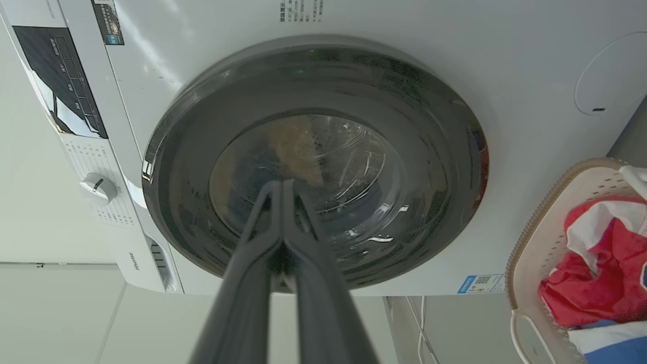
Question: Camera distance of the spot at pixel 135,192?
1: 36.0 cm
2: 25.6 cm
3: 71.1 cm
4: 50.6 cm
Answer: 4

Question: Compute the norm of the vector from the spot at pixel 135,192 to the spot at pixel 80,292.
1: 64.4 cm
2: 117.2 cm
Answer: 2

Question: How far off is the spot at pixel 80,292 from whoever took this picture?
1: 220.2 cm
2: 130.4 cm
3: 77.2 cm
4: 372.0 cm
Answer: 2

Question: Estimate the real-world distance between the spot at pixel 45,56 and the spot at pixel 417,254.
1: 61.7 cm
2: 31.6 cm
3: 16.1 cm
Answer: 1

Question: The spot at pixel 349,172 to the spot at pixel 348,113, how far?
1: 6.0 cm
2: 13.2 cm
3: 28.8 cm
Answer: 2

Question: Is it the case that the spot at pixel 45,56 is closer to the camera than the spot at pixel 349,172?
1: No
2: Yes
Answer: 2

